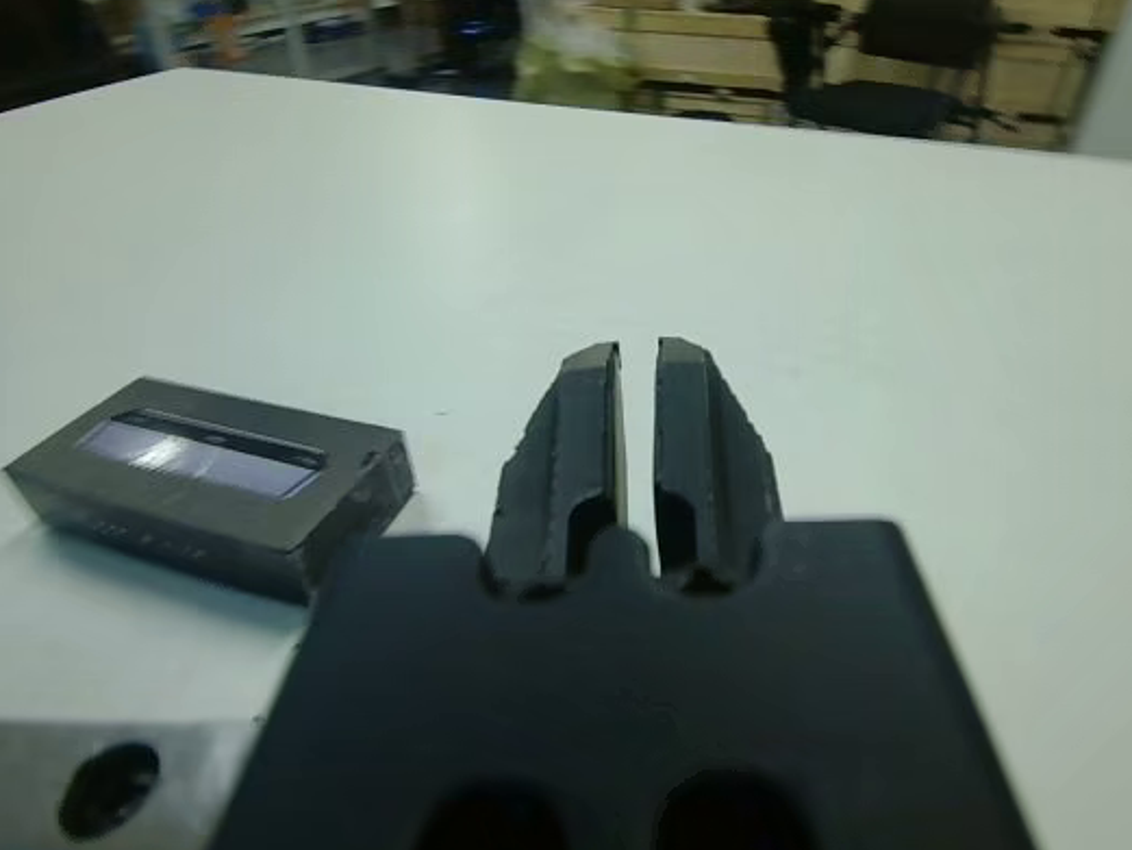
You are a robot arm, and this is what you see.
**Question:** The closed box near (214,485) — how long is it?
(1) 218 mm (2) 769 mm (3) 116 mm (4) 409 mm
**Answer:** (3)

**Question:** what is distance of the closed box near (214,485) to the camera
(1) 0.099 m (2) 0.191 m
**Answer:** (2)

